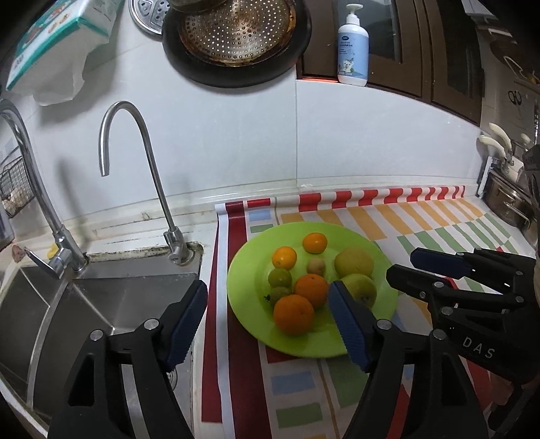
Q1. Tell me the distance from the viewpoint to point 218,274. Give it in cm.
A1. 28.8 cm

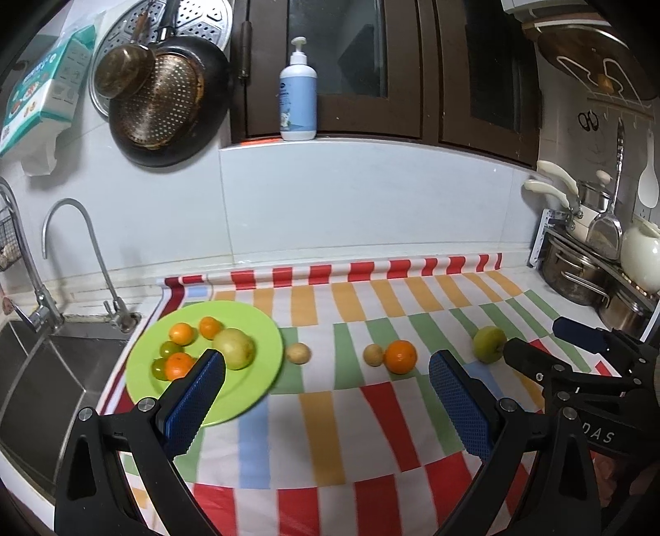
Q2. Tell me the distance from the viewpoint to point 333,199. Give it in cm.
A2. 41.0 cm

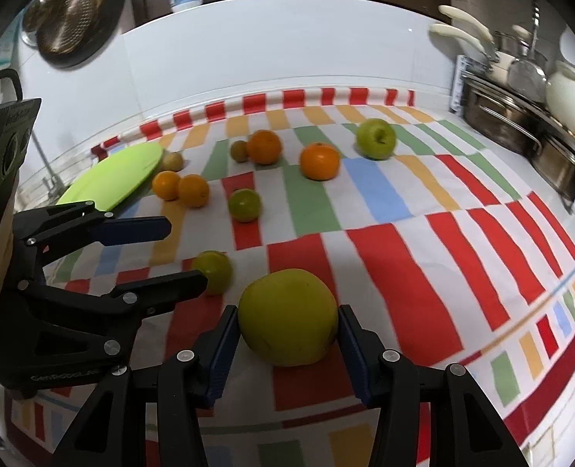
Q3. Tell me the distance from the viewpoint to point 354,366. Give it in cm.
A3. 7.7 cm

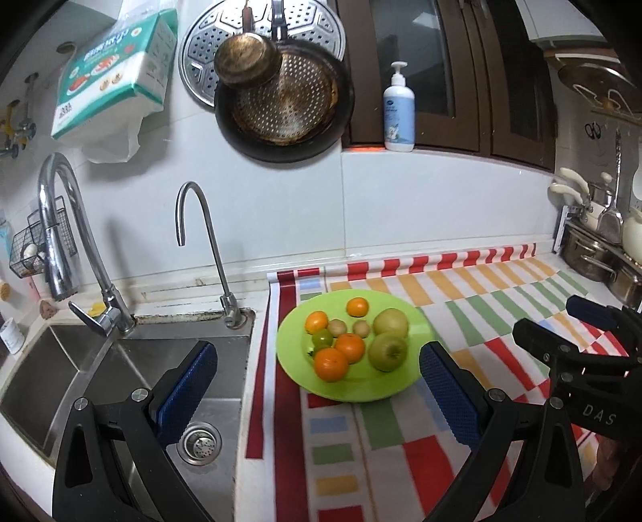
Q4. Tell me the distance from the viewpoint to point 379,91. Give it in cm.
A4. 39.6 cm

